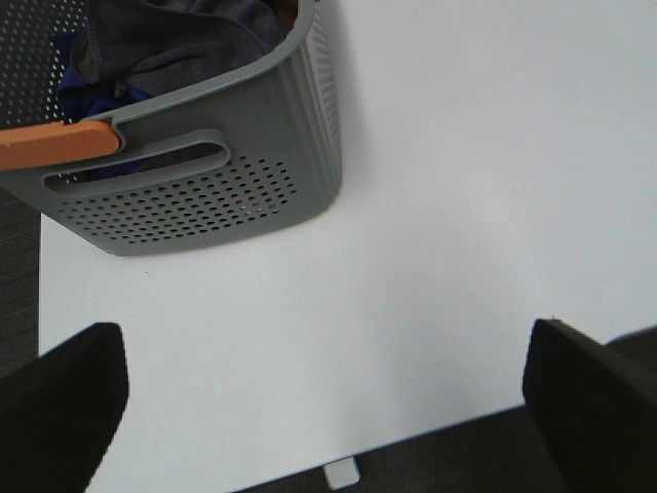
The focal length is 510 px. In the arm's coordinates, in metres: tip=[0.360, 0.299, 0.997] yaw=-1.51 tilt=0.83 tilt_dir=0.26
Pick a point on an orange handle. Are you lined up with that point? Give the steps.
Orange handle: at (35, 146)
Going straight down, the gripper lands at: (398, 428)
Gap right in the image ≈ -0.178 m
Gap up in the image ≈ 0.135 m
Image right, in the arm's axes = (cos(yaw), sin(yaw)) = (cos(-1.51), sin(-1.51)) = (0.061, -0.998)
Image up, in the arm's axes = (-sin(yaw), cos(yaw)) = (0.998, 0.061)
Move = gap right × image right + gap up × image up = -0.178 × (0.061, -0.998) + 0.135 × (0.998, 0.061) = (0.124, 0.186) m
Target = tip + move = (0.360, 0.299) + (0.124, 0.186) = (0.484, 0.485) m
Length of the move = √(0.124² + 0.186²) = 0.224 m
Lined up (within 0.02 m)? 0.224 ≥ 0.02, so no
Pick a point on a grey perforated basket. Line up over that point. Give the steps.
Grey perforated basket: at (265, 115)
Going straight down, the gripper lands at: (398, 428)
Gap right in the image ≈ -0.060 m
Gap up in the image ≈ 0.166 m
Image right, in the arm's axes = (cos(yaw), sin(yaw)) = (cos(-1.51), sin(-1.51)) = (0.061, -0.998)
Image up, in the arm's axes = (-sin(yaw), cos(yaw)) = (0.998, 0.061)
Move = gap right × image right + gap up × image up = -0.060 × (0.061, -0.998) + 0.166 × (0.998, 0.061) = (0.162, 0.070) m
Target = tip + move = (0.360, 0.299) + (0.162, 0.070) = (0.522, 0.369) m
Length of the move = √(0.162² + 0.070²) = 0.176 m
Lined up already (within 0.02 m)? 0.176 ≥ 0.02, so no
